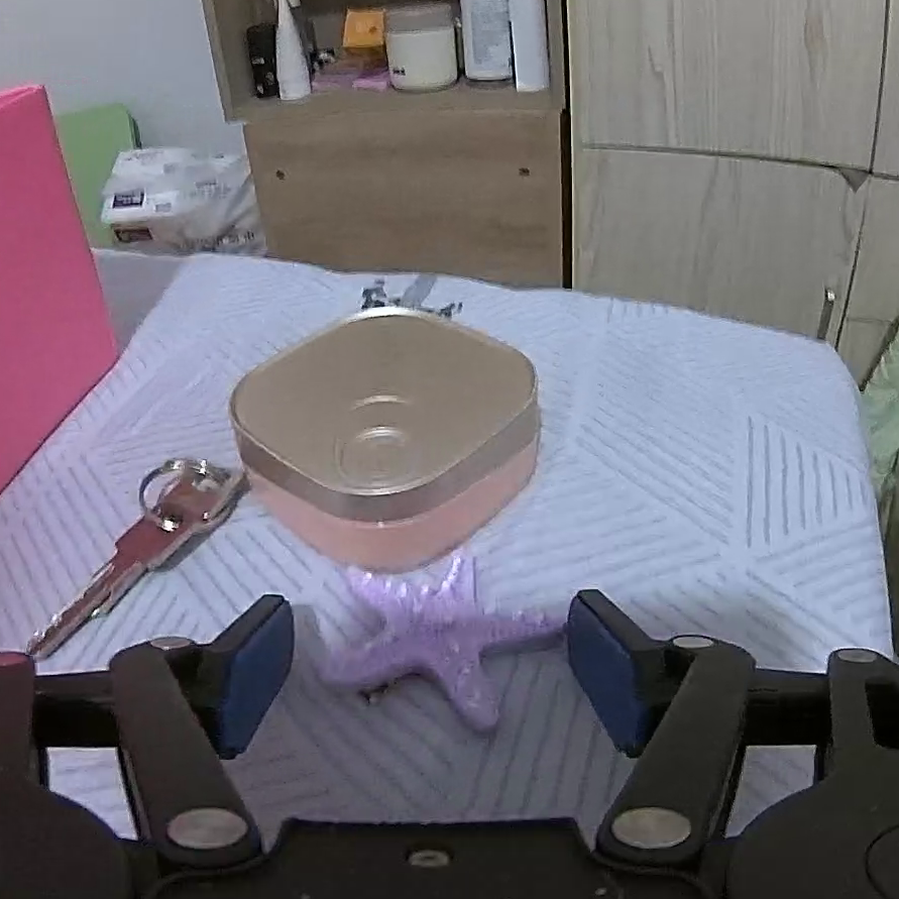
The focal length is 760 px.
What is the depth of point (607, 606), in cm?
11.9
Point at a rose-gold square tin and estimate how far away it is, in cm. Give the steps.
Position in the image: (383, 437)
Endpoints: (263, 502), (532, 367)
Apparent size = sqrt((532 - 263)**2 + (502 - 367)**2) = 301 px
Real size ~ 8.0 cm
Depth = focal length * real size / apparent size = 760 * 8.0 / 301 = 20.2 cm
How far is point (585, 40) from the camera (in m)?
0.809
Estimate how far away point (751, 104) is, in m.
0.808
